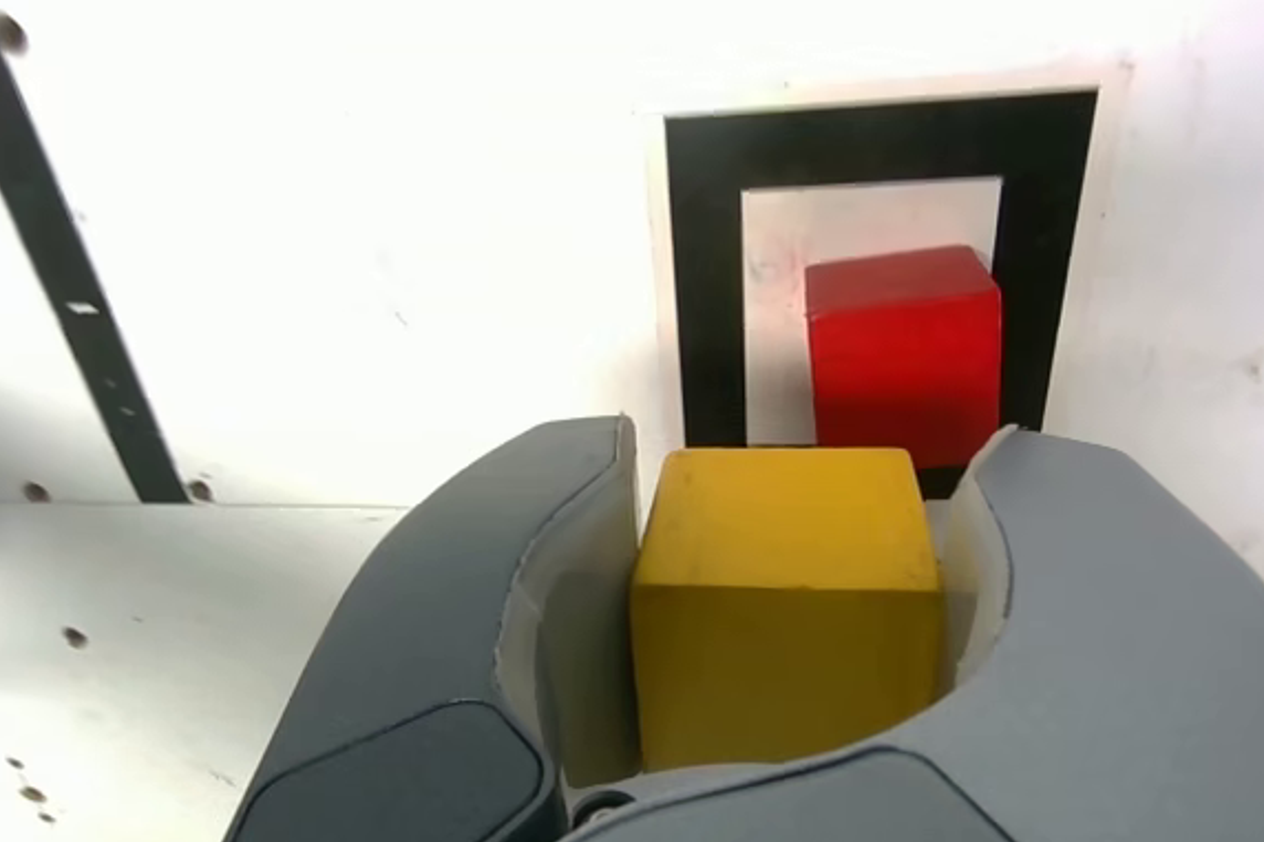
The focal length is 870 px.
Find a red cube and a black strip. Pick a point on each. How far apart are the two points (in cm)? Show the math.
Red cube: pixel (904, 325), depth ≈ 18.3 cm
Black strip: pixel (100, 343), depth ≈ 26.3 cm
Offset in the image plane ≈ 22.2 cm
Depth offset = 26.3 − 18.3 = 8.0 cm
Distance = √(offset in the image plane² + depth offset²) = √(22.2² + 8.0²) = 23.6 cm
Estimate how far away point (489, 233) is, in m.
0.228
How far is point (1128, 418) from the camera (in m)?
0.228
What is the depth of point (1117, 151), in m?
0.196
